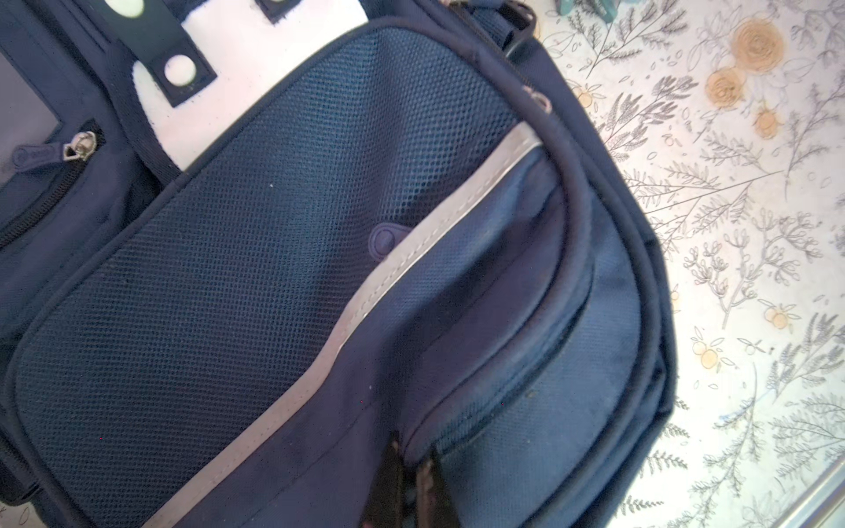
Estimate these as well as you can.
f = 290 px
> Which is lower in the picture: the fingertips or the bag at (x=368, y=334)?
The fingertips
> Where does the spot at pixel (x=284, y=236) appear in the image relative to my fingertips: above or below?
Above
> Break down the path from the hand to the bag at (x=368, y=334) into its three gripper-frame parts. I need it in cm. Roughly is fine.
Left 2 centimetres, then up 2 centimetres, then forward 3 centimetres
